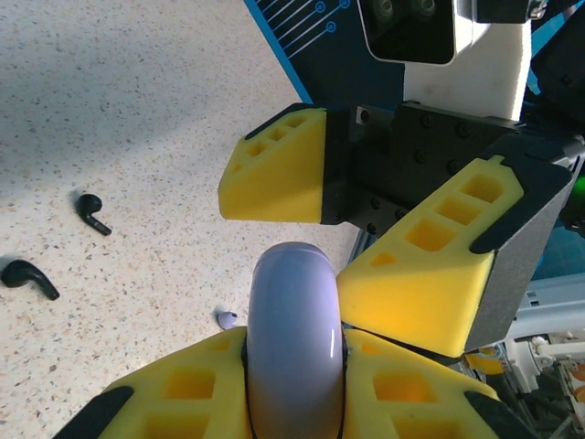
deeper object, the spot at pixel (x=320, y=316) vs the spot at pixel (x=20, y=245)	the spot at pixel (x=20, y=245)
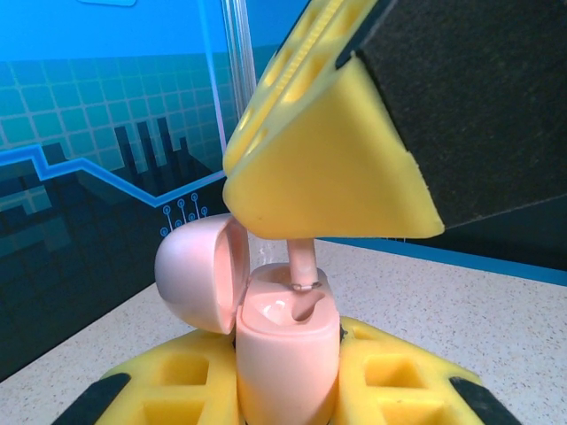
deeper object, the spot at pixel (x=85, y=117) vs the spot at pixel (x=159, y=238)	the spot at pixel (x=159, y=238)
